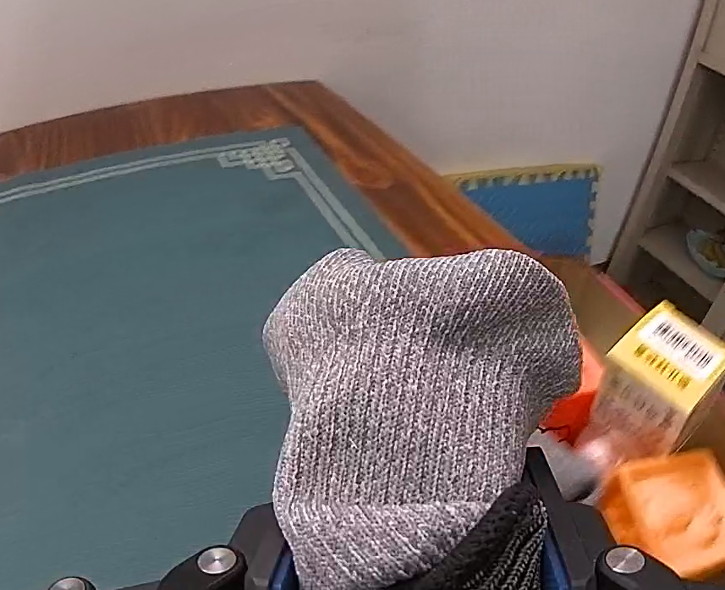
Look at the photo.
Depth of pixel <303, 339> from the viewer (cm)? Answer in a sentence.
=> Looking through the camera, pixel <303, 339> is about 11.8 centimetres away.
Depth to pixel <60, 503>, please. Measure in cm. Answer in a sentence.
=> Relative to the camera, pixel <60, 503> sits at a depth of 20.8 centimetres.
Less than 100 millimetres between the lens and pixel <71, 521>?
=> no
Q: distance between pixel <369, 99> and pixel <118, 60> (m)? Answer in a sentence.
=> The distance from pixel <369, 99> to pixel <118, 60> is 0.393 metres.
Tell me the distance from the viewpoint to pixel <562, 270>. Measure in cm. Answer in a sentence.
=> From where the picture was taken, pixel <562, 270> is about 31.3 centimetres away.
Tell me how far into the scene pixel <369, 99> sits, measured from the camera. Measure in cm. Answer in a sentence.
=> Seen from the camera, pixel <369, 99> lies at a depth of 79.4 centimetres.
